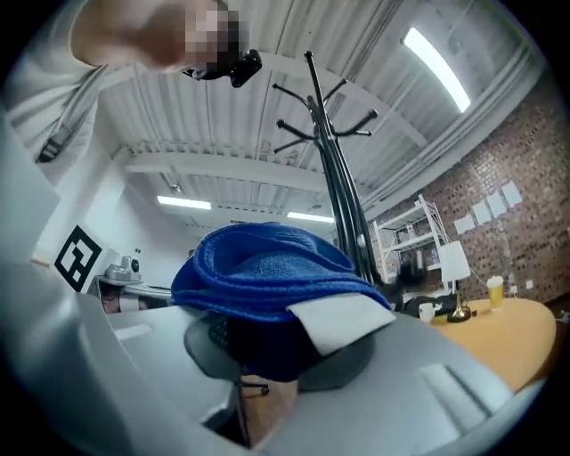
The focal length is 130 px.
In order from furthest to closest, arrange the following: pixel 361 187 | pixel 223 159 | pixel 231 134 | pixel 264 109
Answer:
1. pixel 361 187
2. pixel 223 159
3. pixel 231 134
4. pixel 264 109

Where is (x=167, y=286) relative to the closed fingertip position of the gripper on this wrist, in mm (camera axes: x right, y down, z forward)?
(-3653, 1883, 3155)

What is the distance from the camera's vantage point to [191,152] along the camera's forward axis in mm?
1806

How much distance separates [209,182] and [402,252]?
12.983 ft

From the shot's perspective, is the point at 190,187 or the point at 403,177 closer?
the point at 403,177

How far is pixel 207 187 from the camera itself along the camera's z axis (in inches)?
104.90

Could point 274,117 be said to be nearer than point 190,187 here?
Yes

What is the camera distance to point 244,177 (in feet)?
6.594

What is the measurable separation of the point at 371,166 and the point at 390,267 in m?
1.944

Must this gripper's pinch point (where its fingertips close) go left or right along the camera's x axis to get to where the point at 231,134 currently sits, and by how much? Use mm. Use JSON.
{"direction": "left", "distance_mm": 730}

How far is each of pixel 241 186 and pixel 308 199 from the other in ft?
5.069

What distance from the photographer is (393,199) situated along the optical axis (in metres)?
2.232

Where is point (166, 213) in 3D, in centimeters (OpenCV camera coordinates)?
(-332.3, -34.0, 312.7)

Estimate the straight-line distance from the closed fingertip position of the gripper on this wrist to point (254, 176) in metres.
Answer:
2.106

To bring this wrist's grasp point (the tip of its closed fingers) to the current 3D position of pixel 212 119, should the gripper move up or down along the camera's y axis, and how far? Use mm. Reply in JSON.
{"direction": "up", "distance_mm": 1440}

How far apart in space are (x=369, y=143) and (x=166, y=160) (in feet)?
10.523

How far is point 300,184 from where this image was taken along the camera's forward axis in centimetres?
217.8

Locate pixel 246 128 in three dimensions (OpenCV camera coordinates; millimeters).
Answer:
(-506, -1309, 1561)

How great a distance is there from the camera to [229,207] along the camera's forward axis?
3505 mm

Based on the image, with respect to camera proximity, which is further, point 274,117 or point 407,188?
point 407,188

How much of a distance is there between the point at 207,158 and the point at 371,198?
306.0 cm

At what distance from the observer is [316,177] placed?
2254mm

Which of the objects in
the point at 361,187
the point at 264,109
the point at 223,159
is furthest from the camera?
the point at 361,187

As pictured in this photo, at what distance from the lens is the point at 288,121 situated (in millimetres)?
1486

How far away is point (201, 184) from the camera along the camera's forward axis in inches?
100.77

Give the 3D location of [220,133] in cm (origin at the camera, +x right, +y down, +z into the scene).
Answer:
(-88.9, -129.8, 157.7)

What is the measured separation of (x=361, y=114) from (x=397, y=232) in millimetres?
2102
